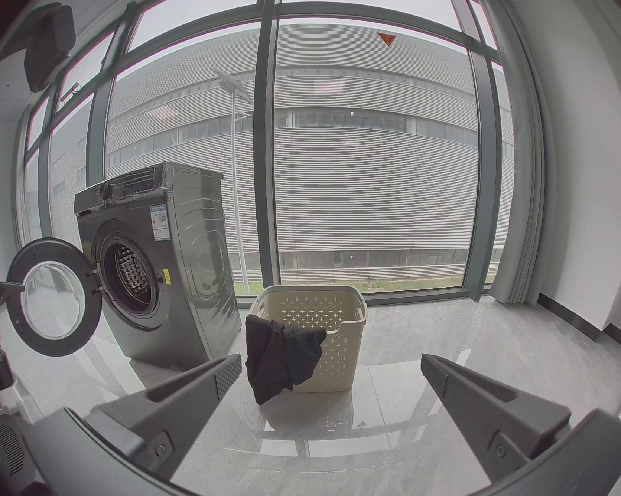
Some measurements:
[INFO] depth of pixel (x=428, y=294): 120.9 centimeters.
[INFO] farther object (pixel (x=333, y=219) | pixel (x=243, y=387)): Pixel (x=333, y=219).
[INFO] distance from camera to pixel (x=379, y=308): 118.7 centimeters.
